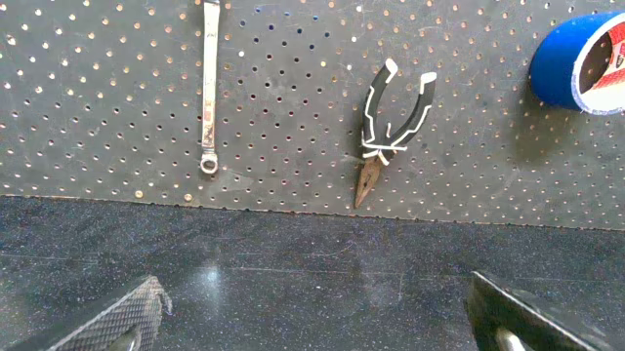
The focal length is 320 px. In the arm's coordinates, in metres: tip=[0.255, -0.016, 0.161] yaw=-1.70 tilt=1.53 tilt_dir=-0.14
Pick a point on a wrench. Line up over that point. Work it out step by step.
Wrench: at (209, 88)
Going straight down, the gripper lands: below the picture
Gap right in the picture ≈ -0.104 m
Gap up in the picture ≈ 0.228 m
Picture right, in the arm's axes = (cos(yaw), sin(yaw)) = (cos(-1.70), sin(-1.70)) = (-0.129, -0.992)
Picture up, in the arm's axes = (-sin(yaw), cos(yaw)) = (0.992, -0.129)
Move = gap right × picture right + gap up × picture up = -0.104 × (-0.129, -0.992) + 0.228 × (0.992, -0.129) = (0.240, 0.074) m
Target = tip + move = (0.255, -0.016) + (0.240, 0.074) = (0.495, 0.058) m
Distance to move = √(0.240² + 0.074²) = 0.251 m
Lined up before moving (within 0.02 m)? 0.251 ≥ 0.02, so no
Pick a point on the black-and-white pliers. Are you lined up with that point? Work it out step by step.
Black-and-white pliers: at (388, 127)
Going straight down, the gripper lands: below the picture
Gap right in the picture ≈ 0.078 m
Gap up in the picture ≈ 0.257 m
Picture right, in the arm's axes = (cos(yaw), sin(yaw)) = (cos(-1.70), sin(-1.70)) = (-0.129, -0.992)
Picture up, in the arm's axes = (-sin(yaw), cos(yaw)) = (0.992, -0.129)
Move = gap right × picture right + gap up × picture up = 0.078 × (-0.129, -0.992) + 0.257 × (0.992, -0.129) = (0.245, -0.111) m
Target = tip + move = (0.255, -0.016) + (0.245, -0.111) = (0.500, -0.127) m
Distance to move = √(0.245² + (-0.111)²) = 0.269 m
Lined up (within 0.02 m)? 0.269 ≥ 0.02, so no
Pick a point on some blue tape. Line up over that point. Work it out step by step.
Blue tape: at (577, 61)
Going straight down, the gripper lands: below the picture
Gap right in the picture ≈ 0.220 m
Gap up in the picture ≈ 0.239 m
Picture right, in the arm's axes = (cos(yaw), sin(yaw)) = (cos(-1.70), sin(-1.70)) = (-0.129, -0.992)
Picture up, in the arm's axes = (-sin(yaw), cos(yaw)) = (0.992, -0.129)
Move = gap right × picture right + gap up × picture up = 0.220 × (-0.129, -0.992) + 0.239 × (0.992, -0.129) = (0.209, -0.249) m
Target = tip + move = (0.255, -0.016) + (0.209, -0.249) = (0.464, -0.265) m
Distance to move = √(0.209² + (-0.249)²) = 0.325 m
Lined up before moving (within 0.02 m)? 0.325 ≥ 0.02, so no
